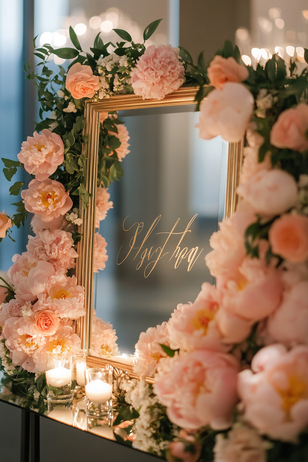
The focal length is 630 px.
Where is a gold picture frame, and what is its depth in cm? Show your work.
Location: (90, 209)
Edge pixels: (87, 364), (166, 96)
Apparent size = sqrt((166 - 87)**2 + (364 - 96)**2) = 279 px
True size ~ 43.5 cm
Depth = focal length * true size / apparent size = 630 * 43.5 / 279 = 98.2 cm
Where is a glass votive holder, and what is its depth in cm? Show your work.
Location: (58, 381)
Edge pixels: (58, 354), (58, 405)
Apparent size = 405 - 354 = 51 px
True size ~ 7.5 cm
Depth = focal length * true size / apparent size = 630 * 7.5 / 51 = 92.6 cm
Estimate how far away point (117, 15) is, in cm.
113.9
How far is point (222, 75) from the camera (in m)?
0.73
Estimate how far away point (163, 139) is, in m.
0.93
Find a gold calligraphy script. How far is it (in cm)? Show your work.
Location: (158, 251)
Edge pixels: (121, 246), (202, 248)
Apparent size = sqrt((202 - 121)**2 + (248 - 246)**2) = 81 px
True size ~ 12.0 cm
Depth = focal length * true size / apparent size = 630 * 12.0 / 81 = 93.3 cm
